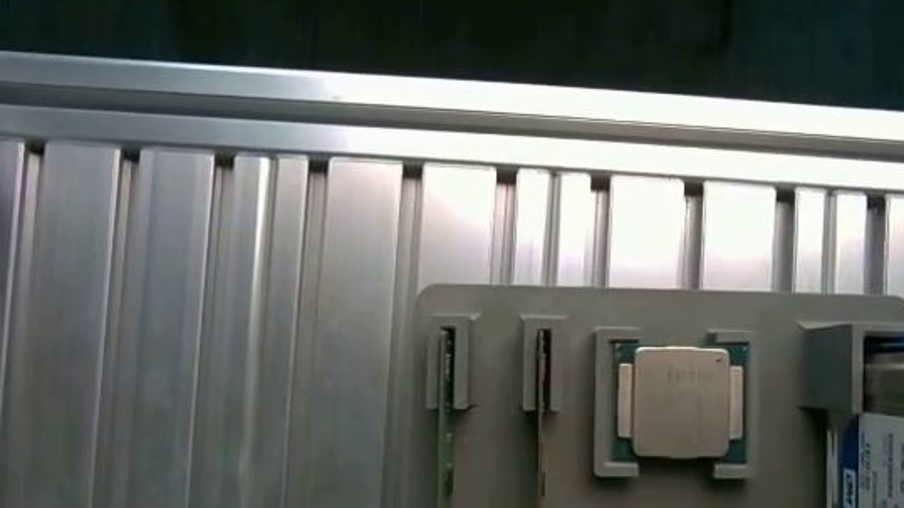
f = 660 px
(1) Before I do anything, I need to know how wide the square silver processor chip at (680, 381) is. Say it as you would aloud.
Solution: thirty-seven millimetres
